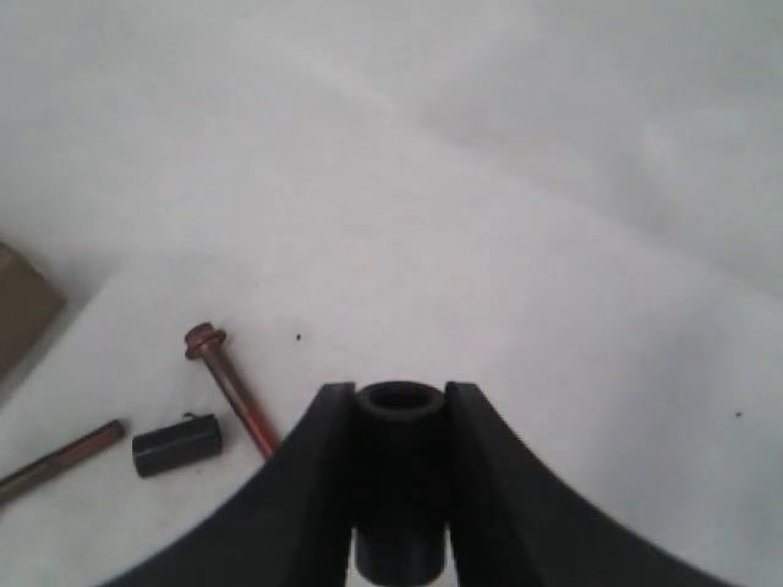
Prompt: Could you tell me whether the loose black sleeve would fit into a gap 3 cm wide? True or false?
Response: true

Prompt: Need depth of the copper bolt from the camera. Roughly is fine. Tell me briefly.
Response: Maybe 27 cm.

